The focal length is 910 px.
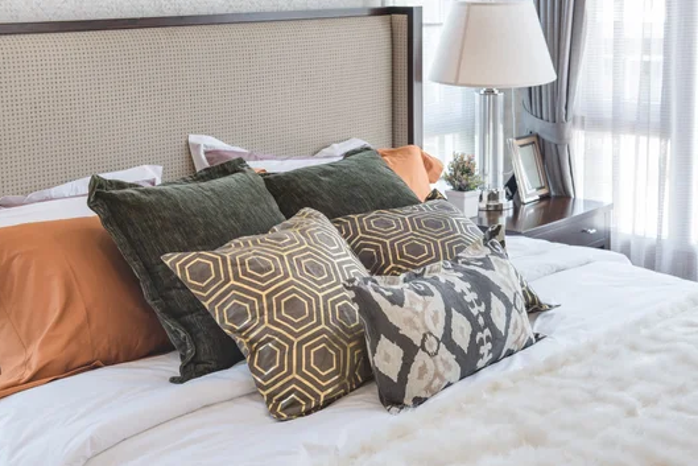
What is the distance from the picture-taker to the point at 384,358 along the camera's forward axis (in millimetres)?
1797

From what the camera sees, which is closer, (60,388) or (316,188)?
(60,388)

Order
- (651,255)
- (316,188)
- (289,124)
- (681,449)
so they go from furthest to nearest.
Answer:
1. (651,255)
2. (289,124)
3. (316,188)
4. (681,449)

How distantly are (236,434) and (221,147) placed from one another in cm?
126

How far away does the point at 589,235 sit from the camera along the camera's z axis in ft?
11.6

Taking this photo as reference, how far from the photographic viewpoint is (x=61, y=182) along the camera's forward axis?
2.47 metres

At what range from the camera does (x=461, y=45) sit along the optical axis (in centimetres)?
317

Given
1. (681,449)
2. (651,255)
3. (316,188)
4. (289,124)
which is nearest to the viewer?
(681,449)

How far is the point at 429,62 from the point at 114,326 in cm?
213

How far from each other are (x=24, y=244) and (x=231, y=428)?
66cm

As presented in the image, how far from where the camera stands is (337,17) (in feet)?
10.3

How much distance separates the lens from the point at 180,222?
80.6 inches

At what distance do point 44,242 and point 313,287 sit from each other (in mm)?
615

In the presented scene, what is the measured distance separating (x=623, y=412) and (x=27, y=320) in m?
1.25

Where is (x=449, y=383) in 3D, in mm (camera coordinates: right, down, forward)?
(205, 308, 1867)

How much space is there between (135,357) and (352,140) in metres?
1.34

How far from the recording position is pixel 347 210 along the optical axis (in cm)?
241

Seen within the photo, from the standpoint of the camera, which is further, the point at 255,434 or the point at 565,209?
the point at 565,209

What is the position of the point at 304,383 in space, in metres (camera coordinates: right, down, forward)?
(-0.09, 0.30, 1.80)

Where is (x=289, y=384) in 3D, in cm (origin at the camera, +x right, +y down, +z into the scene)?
(-12, 30, 179)

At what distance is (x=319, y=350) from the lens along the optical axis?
1845 mm

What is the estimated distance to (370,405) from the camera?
5.96ft

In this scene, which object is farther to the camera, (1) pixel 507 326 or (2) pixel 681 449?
(1) pixel 507 326
